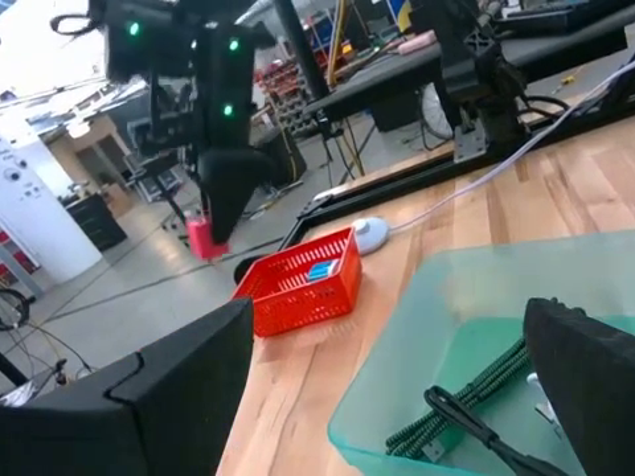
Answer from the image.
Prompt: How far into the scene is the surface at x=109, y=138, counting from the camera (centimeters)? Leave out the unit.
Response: 525.8

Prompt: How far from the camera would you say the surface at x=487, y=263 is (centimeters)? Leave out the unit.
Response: 32.7

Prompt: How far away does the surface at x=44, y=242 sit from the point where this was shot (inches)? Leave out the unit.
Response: 196.4

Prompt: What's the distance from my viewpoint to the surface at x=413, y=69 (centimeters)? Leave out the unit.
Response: 96.5

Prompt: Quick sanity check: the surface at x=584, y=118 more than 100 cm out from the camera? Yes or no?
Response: no

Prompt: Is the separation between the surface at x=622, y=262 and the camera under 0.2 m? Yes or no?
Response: no

